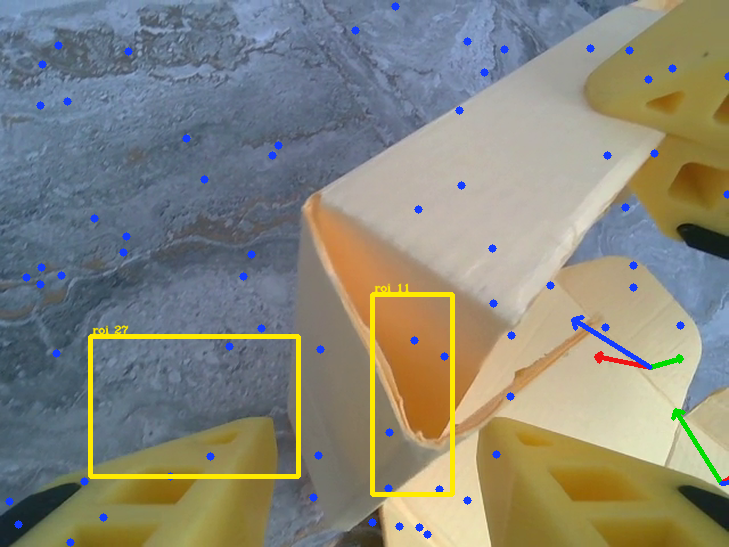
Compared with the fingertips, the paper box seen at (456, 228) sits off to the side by 0.012 m to the right.
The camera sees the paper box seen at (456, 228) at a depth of 0.069 m.
